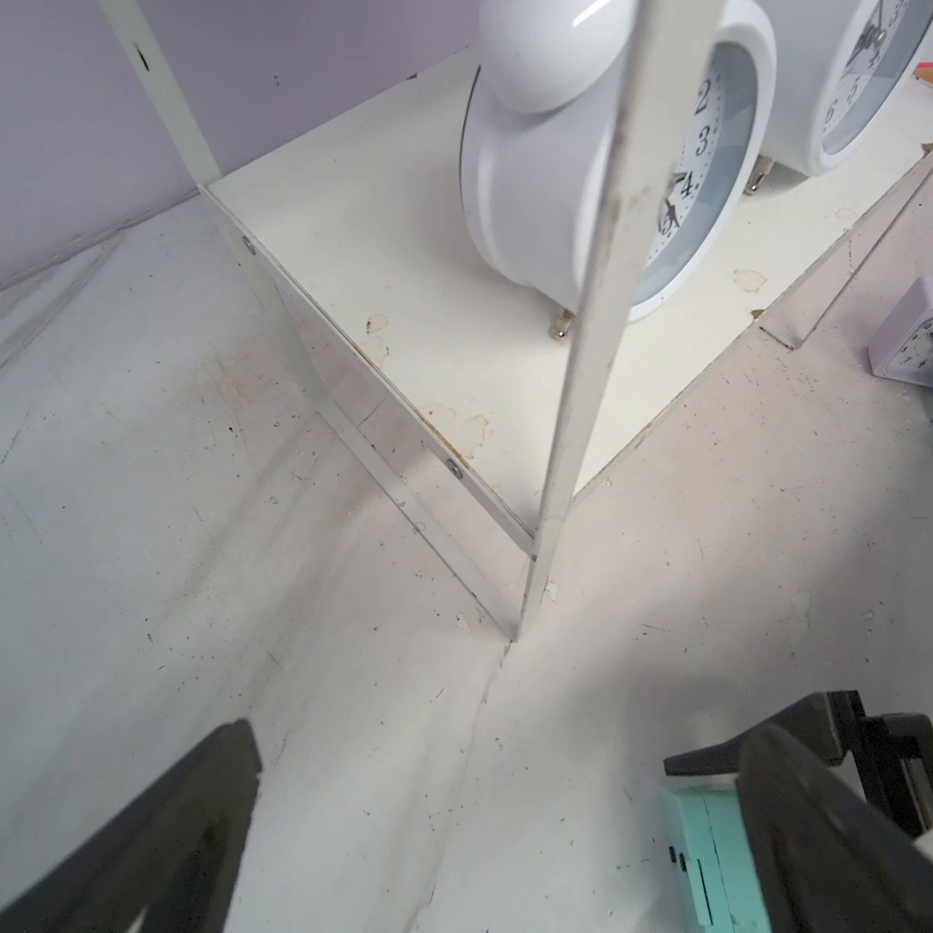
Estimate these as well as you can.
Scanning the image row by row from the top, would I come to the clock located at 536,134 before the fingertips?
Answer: Yes
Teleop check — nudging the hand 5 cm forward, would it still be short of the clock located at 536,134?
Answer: Yes
